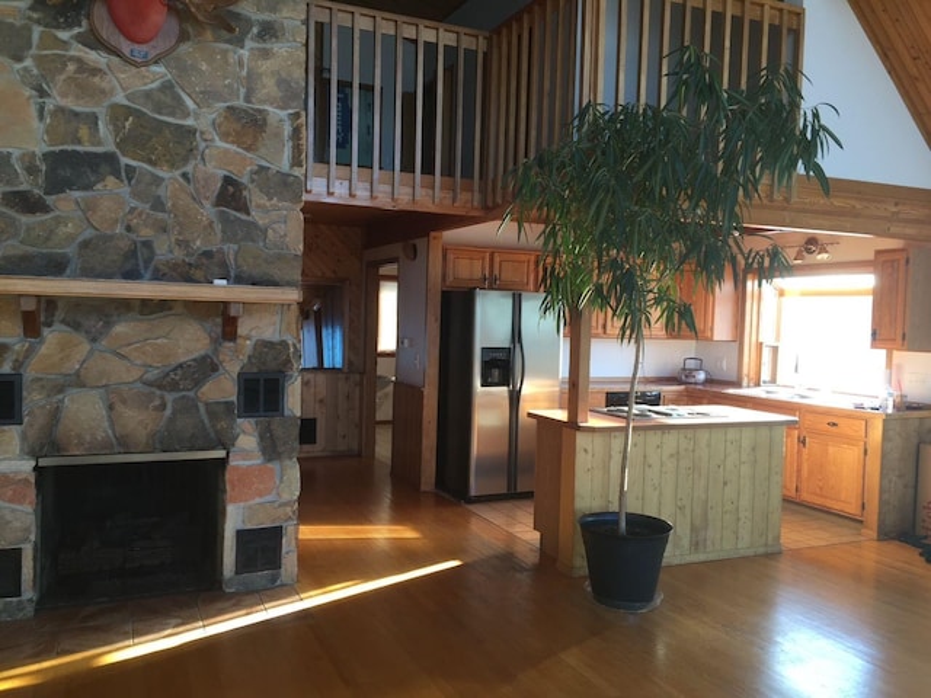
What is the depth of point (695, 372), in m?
7.562
